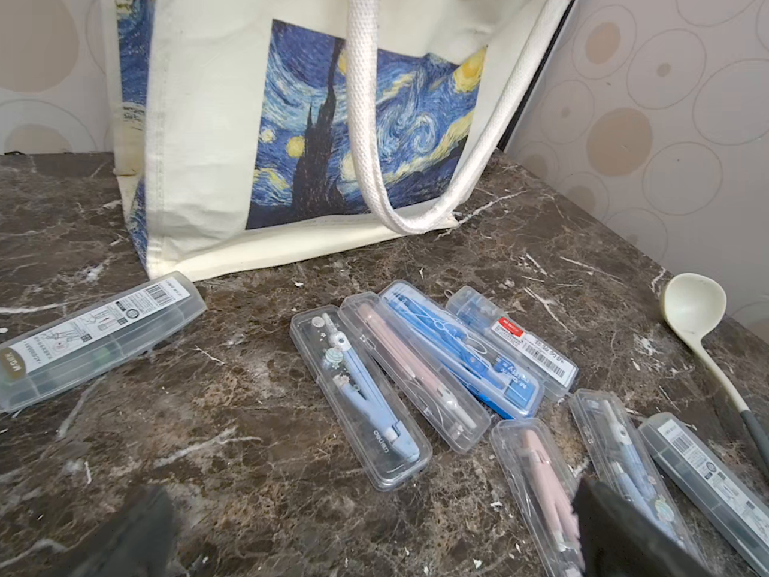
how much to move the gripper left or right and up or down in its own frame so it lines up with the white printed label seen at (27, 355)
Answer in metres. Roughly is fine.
0.20 metres left, then 0.06 metres down
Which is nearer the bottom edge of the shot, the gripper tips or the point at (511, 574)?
the point at (511, 574)
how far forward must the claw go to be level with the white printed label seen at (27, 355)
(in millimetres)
roughly 131 millimetres
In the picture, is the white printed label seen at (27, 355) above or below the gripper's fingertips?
above
